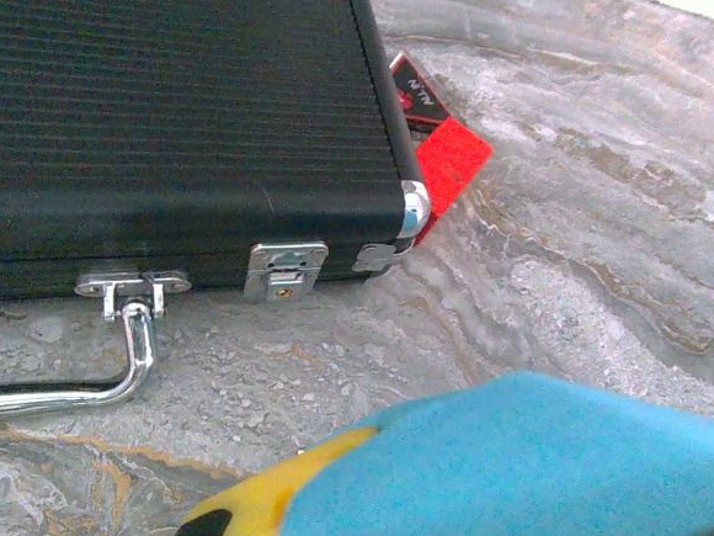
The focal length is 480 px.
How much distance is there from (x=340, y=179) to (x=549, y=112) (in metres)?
0.22

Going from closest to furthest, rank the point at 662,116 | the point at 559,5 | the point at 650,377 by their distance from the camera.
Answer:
the point at 650,377, the point at 662,116, the point at 559,5

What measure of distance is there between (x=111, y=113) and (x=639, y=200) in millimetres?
304

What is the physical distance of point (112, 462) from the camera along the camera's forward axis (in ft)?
0.54

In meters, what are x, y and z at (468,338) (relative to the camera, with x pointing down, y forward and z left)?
(0.033, 0.227, -0.053)

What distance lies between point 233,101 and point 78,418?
12.2cm

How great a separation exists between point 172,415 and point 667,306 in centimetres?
26.8

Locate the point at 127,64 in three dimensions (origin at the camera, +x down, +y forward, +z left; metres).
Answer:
(-0.067, 0.163, 0.076)

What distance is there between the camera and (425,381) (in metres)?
0.21

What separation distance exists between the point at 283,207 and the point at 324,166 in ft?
0.07

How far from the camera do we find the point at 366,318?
0.22m

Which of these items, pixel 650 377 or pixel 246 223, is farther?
pixel 650 377

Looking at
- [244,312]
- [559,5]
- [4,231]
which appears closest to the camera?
[4,231]

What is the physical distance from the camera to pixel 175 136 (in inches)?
6.14

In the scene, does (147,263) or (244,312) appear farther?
(244,312)

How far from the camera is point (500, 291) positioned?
0.24 meters

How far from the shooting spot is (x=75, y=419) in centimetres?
16.9

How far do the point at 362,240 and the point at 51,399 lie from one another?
11.7cm

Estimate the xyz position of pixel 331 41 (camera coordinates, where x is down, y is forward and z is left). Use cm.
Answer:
(-9.0, 19.4, 1.0)

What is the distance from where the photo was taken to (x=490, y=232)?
26.0 cm

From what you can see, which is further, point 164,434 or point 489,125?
point 489,125

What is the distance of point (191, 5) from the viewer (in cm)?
18.2

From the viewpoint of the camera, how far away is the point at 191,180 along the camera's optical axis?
151 mm
